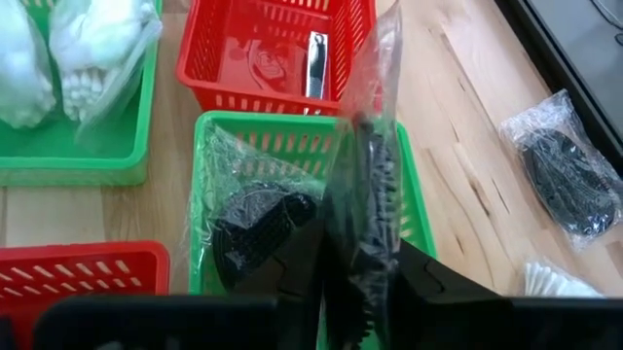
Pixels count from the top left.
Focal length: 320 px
Does pixel (520, 90) lie beyond 60 centimetres of the camera?
1: No
2: Yes
Answer: 1: No
Camera-to-pixel (488, 166) range?
1: 54.5 centimetres
2: 26.1 centimetres
Answer: 2: 26.1 centimetres
depth check: pixel (238, 262) beyond pixel (244, 137)?
1: Yes
2: No
Answer: 2: No
